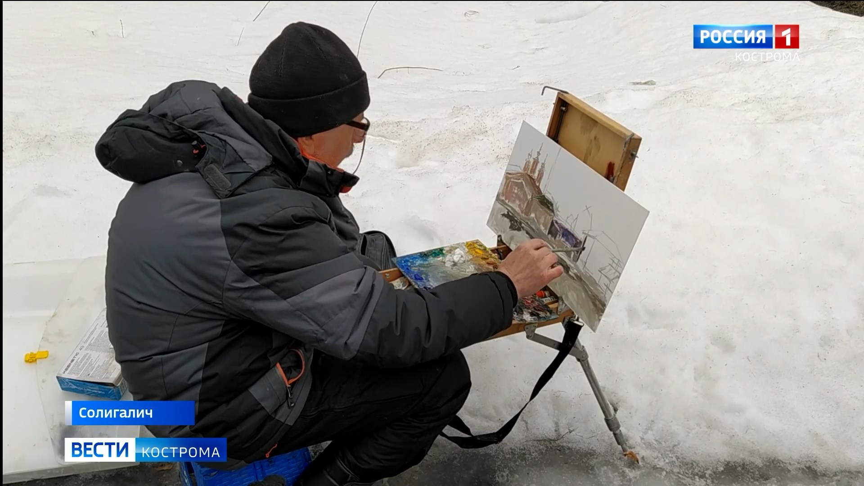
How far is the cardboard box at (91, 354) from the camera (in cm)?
216.0
